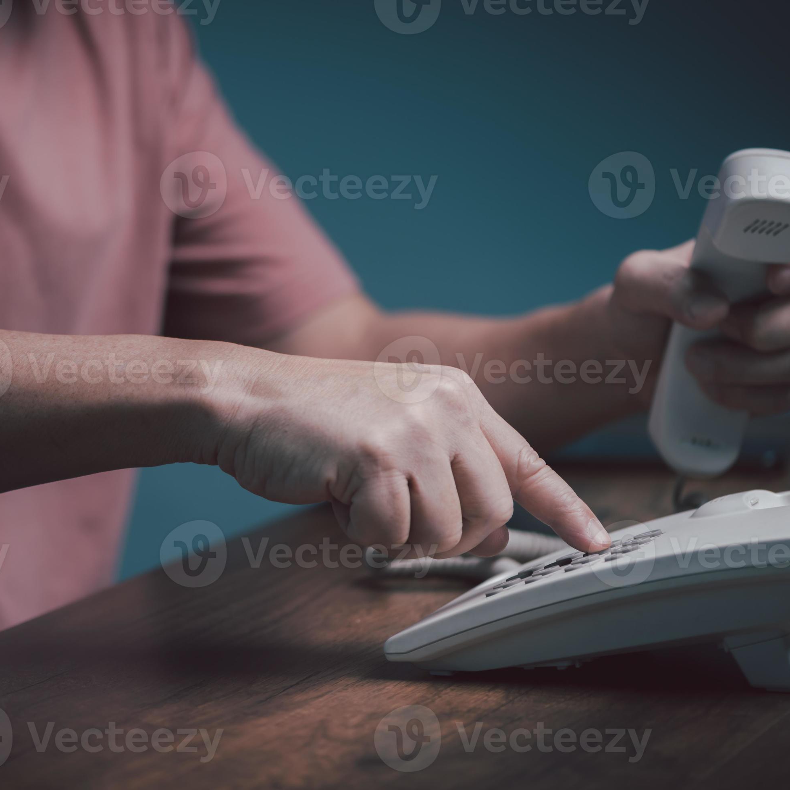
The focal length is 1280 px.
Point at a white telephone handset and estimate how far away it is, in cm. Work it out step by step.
Position in the image: (737, 269)
Endpoints: (674, 470), (779, 150)
Size in pixels = sqrt((779 - 674)^2 + (470 - 150)^2) = 337 px
Actual size: about 19.0 cm
Depth = focal length * actual size / size in pixels = 1280 * 19.0 / 337 = 72.2 cm
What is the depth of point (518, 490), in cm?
64.6
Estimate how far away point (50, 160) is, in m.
1.007
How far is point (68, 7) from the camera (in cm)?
105.6
